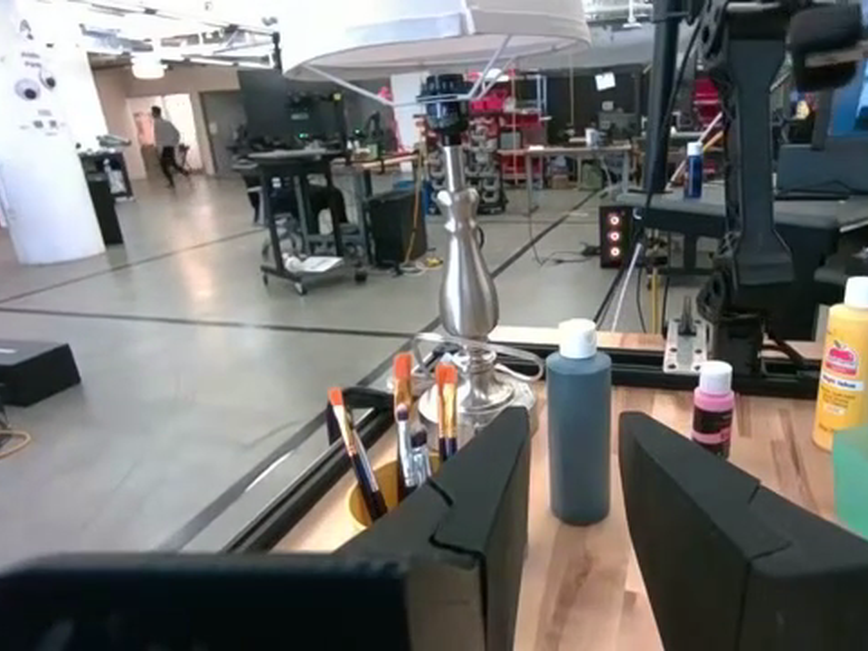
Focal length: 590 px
**Question:** Please tell me the depth of the blue bottle @ (x=577, y=364) as seen from the camera.
**Answer:** 42.8 centimeters.

**Question:** What depth does the camera see the brush @ (x=364, y=472) at?
**Answer:** 35.1 centimeters.

**Question:** The blue bottle @ (x=577, y=364), left of the hand or right of it?
**Answer:** Right.

**Question:** how far is the brush @ (x=364, y=472) off the gripper centerline, left or right?
**Answer:** 10.5 centimeters left.

**Question:** In the wrist image, what vertical offset does the brush @ (x=364, y=472) have from the end effector's pointing axis?
**Answer:** 14.4 centimeters down.

